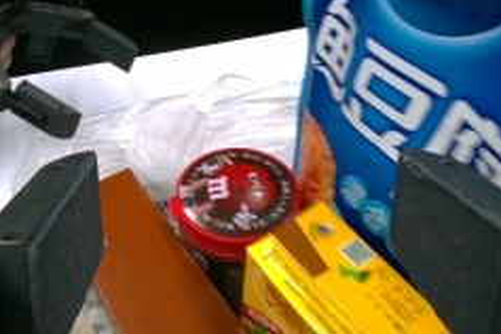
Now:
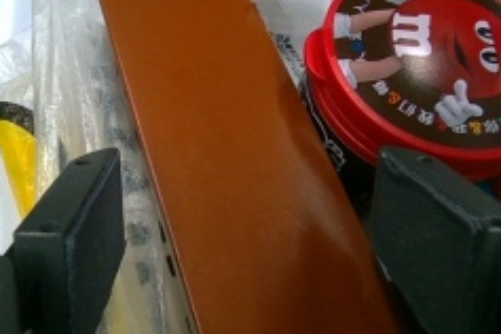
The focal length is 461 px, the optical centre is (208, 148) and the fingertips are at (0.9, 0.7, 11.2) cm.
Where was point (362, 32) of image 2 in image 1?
[194, 193]
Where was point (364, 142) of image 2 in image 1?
[211, 248]
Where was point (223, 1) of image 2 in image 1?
[125, 191]
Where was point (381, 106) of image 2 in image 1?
[208, 226]
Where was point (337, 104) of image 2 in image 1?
[190, 232]
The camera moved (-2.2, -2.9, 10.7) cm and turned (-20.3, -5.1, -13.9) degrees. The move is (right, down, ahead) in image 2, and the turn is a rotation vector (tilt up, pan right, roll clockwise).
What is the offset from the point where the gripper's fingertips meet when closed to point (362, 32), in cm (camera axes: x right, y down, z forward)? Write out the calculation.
Match in image 1: (194, 193)
Lens distortion: small
Corrected for the turn = (194, 193) rotated by (20.3, 5.1, 13.9) degrees = (245, 29)
Parallax in x = 245 - 362 = -117 px
Pixels from centre = 245 - 208 = 37 px
Depth = (focal length × move right - pixels from centre × move ahead) / parallax = (461 × (-2.2) - 37 × 10.7) / (-117) = (-1014.2 - 395.9) / (-117) = -1410.1 / (-117) = 12.1 cm
Right of the camera = (x - centre x) × depth / focal length = (362 - 208) × 12.1 / 461 = 4.0 cm
Down from the camera = (y - centre y) × depth / focal length = (32 - 148) × 12.1 / 461 = -3.0 cm
From the fingertips = (right, down, depth) - fingertips = (4.0, -3.0, 12.1) - (0.9, 0.7, 11.2) = (3.1, -3.7, 0.9) cm
Between the fingers? no
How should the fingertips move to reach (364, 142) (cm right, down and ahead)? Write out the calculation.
Match in image 1: (211, 248)
Lens distortion: small
Corrected for the turn = (211, 248) rotated by (20.3, 5.1, 13.9) degrees = (248, 87)
Parallax in x = 248 - 364 = -116 px
Pixels from centre = 248 - 208 = 40 px
Depth = (focal length × move right - pixels from centre × move ahead) / parallax = (461 × (-2.2) - 40 × 10.7) / (-116) = (-1014.2 - 428) / (-116) = -1442.2 / (-116) = 12.4 cm
Right of the camera = (x - centre x) × depth / focal length = (364 - 208) × 12.4 / 461 = 4.2 cm
Down from the camera = (y - centre y) × depth / focal length = (142 - 148) × 12.4 / 461 = -0.2 cm
From the fingertips = (right, down, depth) - fingertips = (4.2, -0.2, 12.4) - (0.9, 0.7, 11.2) = (3.3, -0.9, 1.2) cm
Between the fingers? maybe
